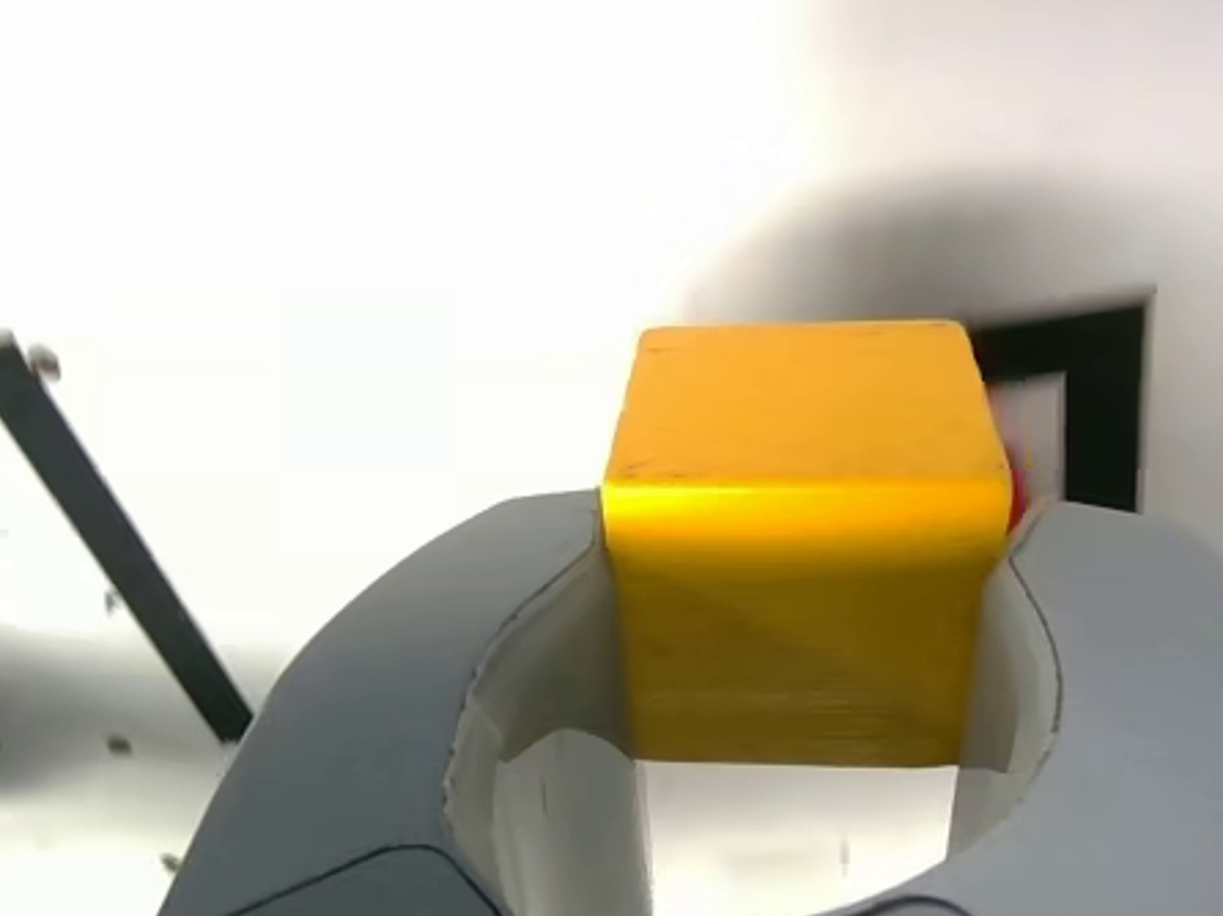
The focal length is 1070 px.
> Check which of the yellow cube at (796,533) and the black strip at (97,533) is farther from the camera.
black strip
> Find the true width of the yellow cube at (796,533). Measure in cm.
3.8
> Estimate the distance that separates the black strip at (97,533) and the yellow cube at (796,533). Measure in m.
0.269
